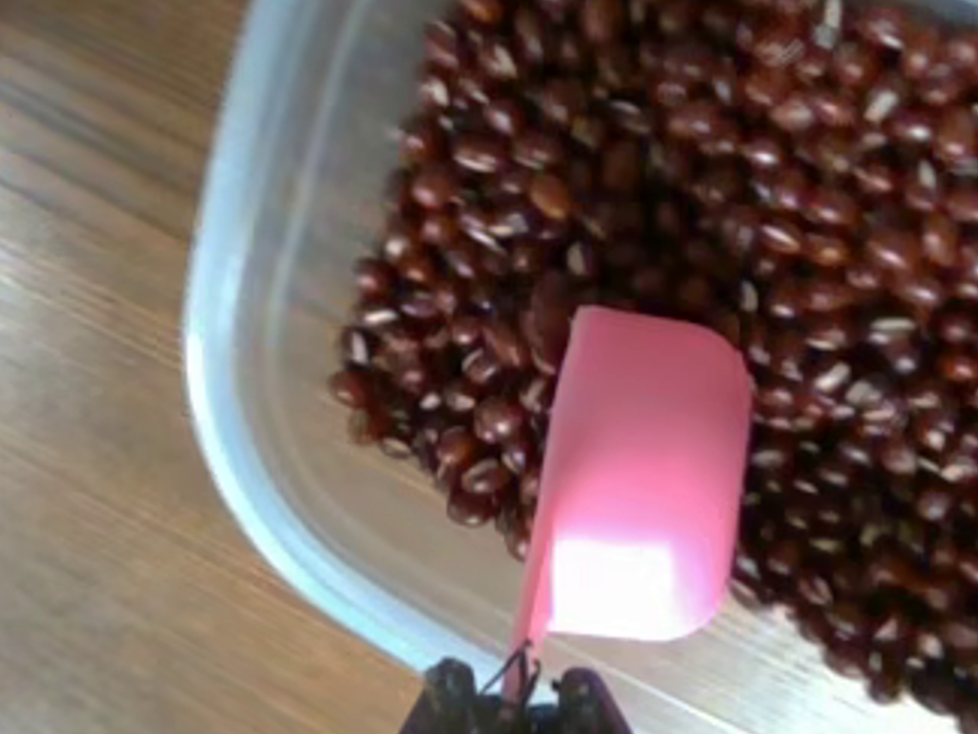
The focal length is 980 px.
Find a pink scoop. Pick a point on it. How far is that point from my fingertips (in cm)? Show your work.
Where the fingertips would meet: pixel (532, 717), depth ≈ 9.5 cm
Pink scoop: pixel (635, 530), depth ≈ 12.1 cm
Ahead = object depth − fingertip depth = 12.1 − 9.5 = 2.6 cm
Right of the fingertips ≈ 1.3 cm
Down from the fingertips ≈ -1.4 cm
Distance = √(ahead² + right² + down²) = √(2.6² + 1.3² + (-1.4)²) = 3.2 cm
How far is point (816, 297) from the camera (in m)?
0.142
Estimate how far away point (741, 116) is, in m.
0.140
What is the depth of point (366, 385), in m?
0.157
